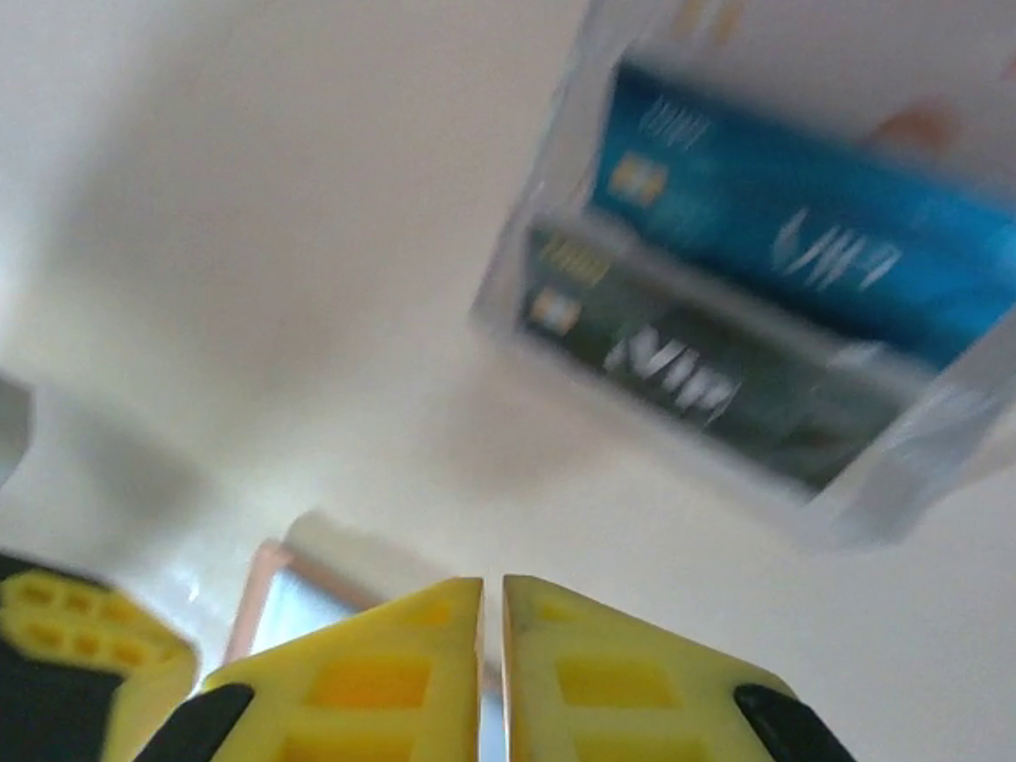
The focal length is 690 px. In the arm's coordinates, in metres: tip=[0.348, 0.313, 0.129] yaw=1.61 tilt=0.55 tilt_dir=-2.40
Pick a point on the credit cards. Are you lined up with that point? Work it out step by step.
Credit cards: at (770, 294)
Where the gripper would land: (637, 460)
Gap right in the image ≈ 0.034 m
Gap up in the image ≈ 0.046 m
Image right, in the arm's axes = (cos(yaw), sin(yaw)) = (cos(1.61), sin(1.61)) = (-0.039, 0.999)
Image up, in the arm's axes = (-sin(yaw), cos(yaw)) = (-0.999, -0.039)
Move = gap right × image right + gap up × image up = 0.034 × (-0.039, 0.999) + 0.046 × (-0.999, -0.039) = (-0.047, 0.032) m
Goal = tip + move = (0.348, 0.313) + (-0.047, 0.032) = (0.301, 0.345) m
Length of the move = √((-0.047)² + 0.032²) = 0.057 m
Lined up (within 0.02 m)? 0.057 ≥ 0.02, so no
